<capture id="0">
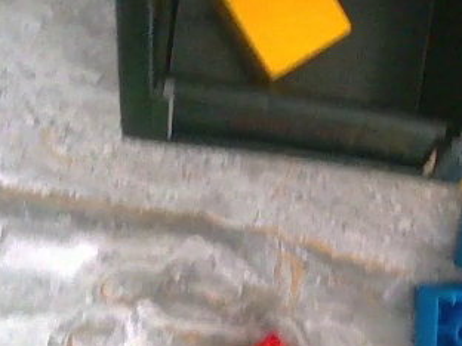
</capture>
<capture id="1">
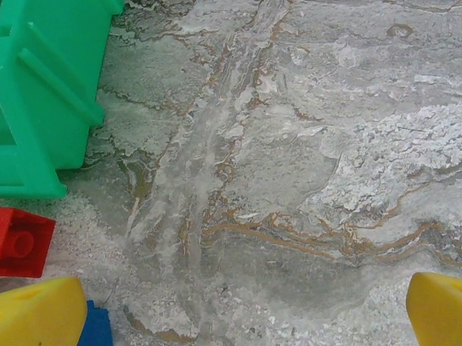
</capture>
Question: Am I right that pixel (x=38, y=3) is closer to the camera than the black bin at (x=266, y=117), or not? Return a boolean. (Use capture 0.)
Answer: False

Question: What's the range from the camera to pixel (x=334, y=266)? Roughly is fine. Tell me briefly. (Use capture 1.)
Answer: 0.16 meters.

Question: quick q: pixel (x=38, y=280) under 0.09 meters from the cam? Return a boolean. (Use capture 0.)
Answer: False

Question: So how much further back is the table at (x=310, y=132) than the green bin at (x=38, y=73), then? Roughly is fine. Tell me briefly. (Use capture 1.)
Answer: Roughly 0.03 meters farther from the camera.

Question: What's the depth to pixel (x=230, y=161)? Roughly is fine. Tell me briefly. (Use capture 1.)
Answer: I'd say 0.19 meters.

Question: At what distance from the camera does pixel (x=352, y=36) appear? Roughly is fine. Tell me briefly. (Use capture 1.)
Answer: Roughly 0.20 meters from the viewpoint.

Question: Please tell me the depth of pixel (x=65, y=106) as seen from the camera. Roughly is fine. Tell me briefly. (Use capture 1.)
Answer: The depth is 0.17 meters.

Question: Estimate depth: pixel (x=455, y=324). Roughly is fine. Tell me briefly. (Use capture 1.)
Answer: It's about 0.07 meters away.

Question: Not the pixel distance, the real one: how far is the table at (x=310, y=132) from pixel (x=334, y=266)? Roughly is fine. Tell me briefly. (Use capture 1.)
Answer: 0.07 meters or so.

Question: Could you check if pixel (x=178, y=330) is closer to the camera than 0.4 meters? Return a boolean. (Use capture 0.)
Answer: True

